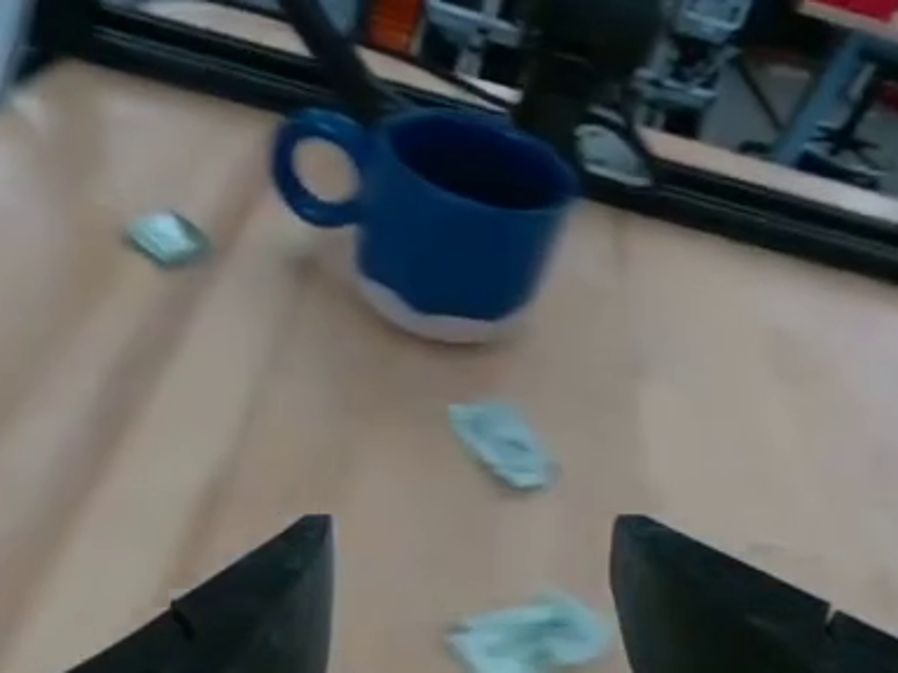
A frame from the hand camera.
The side-to-side move that centers the gripper on the packet seen at <522, 646> is 3.5 cm right.
In the pointing direction, the distance still to close between the jaws and the packet seen at <522, 646> is 13.3 cm.
